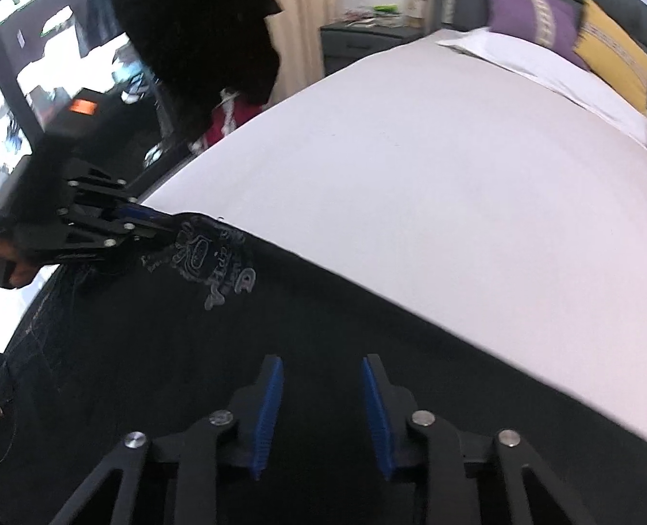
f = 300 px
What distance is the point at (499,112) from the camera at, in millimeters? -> 425 mm.
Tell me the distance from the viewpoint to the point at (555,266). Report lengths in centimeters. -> 24.0 cm.
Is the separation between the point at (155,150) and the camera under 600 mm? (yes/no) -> No.
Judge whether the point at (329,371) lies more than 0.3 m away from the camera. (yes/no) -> No.
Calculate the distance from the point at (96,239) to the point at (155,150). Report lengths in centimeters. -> 140.7 cm.
